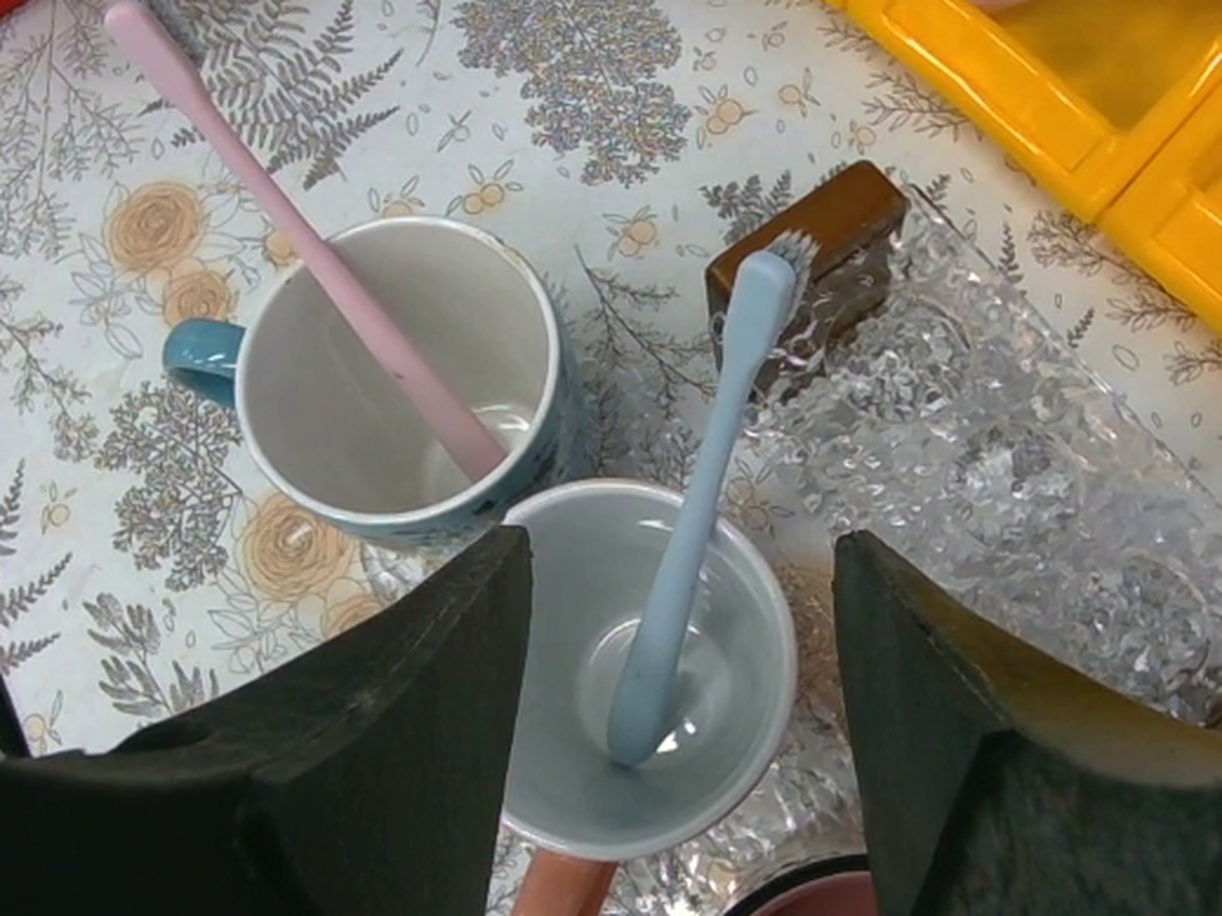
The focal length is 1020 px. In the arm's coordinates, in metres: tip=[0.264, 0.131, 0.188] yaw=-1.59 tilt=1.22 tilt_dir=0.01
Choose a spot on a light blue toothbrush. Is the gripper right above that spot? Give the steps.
Light blue toothbrush: at (768, 286)
Spot straight below the gripper: (725, 655)
Gap right in the picture ≈ 0.014 m
Gap up in the picture ≈ 0.051 m
Picture right, in the arm's axes = (cos(yaw), sin(yaw)) = (cos(-1.59), sin(-1.59)) = (-0.019, -1.000)
Picture up, in the arm's axes = (-sin(yaw), cos(yaw)) = (1.000, -0.019)
Move = gap right × picture right + gap up × picture up = 0.014 × (-0.019, -1.000) + 0.051 × (1.000, -0.019) = (0.051, -0.015) m
Goal = tip + move = (0.264, 0.131) + (0.051, -0.015) = (0.315, 0.116) m
Length of the move = √(0.051² + (-0.015)²) = 0.053 m
Lined up (within 0.02 m)? 0.053 ≥ 0.02, so no
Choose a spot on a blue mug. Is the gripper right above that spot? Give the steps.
Blue mug: at (347, 450)
Spot straight below the gripper: (725, 655)
Gap right in the picture ≈ -0.102 m
Gap up in the picture ≈ 0.056 m
Picture right, in the arm's axes = (cos(yaw), sin(yaw)) = (cos(-1.59), sin(-1.59)) = (-0.019, -1.000)
Picture up, in the arm's axes = (-sin(yaw), cos(yaw)) = (1.000, -0.019)
Move = gap right × picture right + gap up × picture up = -0.102 × (-0.019, -1.000) + 0.056 × (1.000, -0.019) = (0.058, 0.101) m
Goal = tip + move = (0.264, 0.131) + (0.058, 0.101) = (0.322, 0.232) m
Length of the move = √(0.058² + 0.101²) = 0.116 m
Lined up (within 0.02 m)? 0.116 ≥ 0.02, so no
